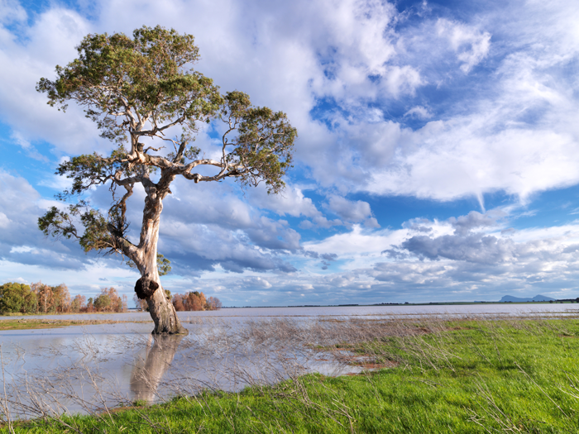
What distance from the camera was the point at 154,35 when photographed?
21357 mm

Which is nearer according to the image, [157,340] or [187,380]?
[187,380]

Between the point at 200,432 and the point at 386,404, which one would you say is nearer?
the point at 200,432

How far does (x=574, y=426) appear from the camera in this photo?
5.07m

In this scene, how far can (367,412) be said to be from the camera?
609 centimetres

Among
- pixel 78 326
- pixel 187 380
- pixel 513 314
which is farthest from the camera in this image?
pixel 513 314

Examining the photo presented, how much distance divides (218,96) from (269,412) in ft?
69.1

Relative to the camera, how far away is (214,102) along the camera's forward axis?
72.4 feet

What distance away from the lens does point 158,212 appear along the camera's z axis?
76.7ft

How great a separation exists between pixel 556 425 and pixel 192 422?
6.53 metres

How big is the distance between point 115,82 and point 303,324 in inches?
1038

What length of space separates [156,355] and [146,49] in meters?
21.1

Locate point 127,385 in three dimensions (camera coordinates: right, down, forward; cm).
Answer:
(-534, 556, 960)

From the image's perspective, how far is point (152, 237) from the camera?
910 inches

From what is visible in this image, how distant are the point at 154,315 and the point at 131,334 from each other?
453 cm

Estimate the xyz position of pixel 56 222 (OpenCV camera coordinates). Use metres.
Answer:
(-17.32, 0.43, 21.50)

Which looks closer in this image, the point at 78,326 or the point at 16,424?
the point at 16,424

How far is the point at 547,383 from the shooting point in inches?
298

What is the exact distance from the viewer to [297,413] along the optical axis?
6009mm

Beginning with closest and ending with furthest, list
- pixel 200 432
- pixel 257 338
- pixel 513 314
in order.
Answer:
pixel 200 432
pixel 257 338
pixel 513 314

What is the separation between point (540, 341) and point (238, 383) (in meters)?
14.5

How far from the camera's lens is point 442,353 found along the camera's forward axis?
413 inches

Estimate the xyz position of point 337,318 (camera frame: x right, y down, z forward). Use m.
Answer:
(7.00, 15.11, 44.07)
